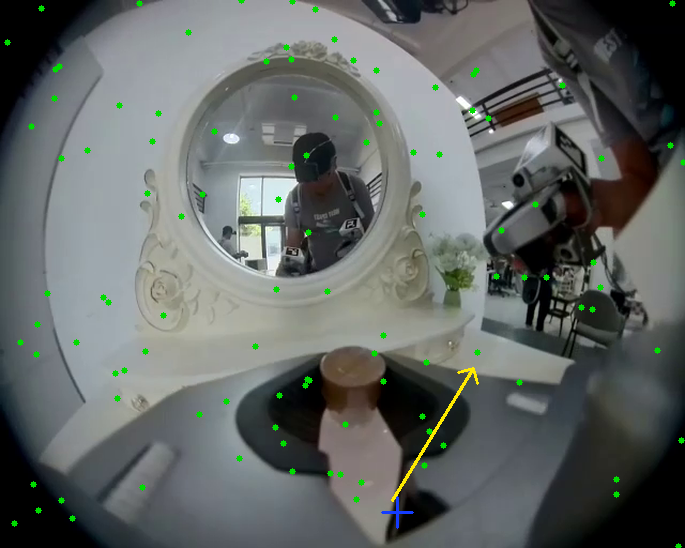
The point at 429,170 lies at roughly 0.438m from the camera.
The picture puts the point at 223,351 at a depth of 0.213m.
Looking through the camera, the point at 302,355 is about 0.221m away.
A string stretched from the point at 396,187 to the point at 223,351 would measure 0.489m.
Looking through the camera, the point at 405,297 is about 0.386m away.
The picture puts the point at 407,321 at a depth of 0.323m.
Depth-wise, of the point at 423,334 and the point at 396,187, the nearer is the point at 423,334.
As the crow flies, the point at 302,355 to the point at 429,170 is 0.611m.
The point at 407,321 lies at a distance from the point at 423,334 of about 0.060m.
